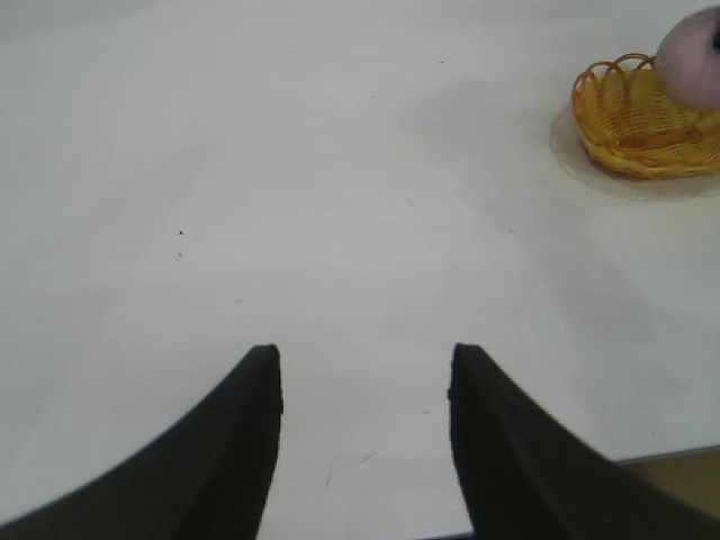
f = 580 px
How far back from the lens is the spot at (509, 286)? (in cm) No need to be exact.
40 cm, roughly.
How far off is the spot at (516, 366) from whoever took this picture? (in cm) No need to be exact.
It's 36 cm away.
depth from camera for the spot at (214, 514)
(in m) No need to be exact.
The camera is 0.07 m from the spot at (214, 514).
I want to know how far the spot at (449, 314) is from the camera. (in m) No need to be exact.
Looks like 0.38 m.
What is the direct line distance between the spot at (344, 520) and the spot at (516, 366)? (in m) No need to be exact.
~0.14 m
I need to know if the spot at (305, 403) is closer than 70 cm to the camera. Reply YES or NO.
YES.
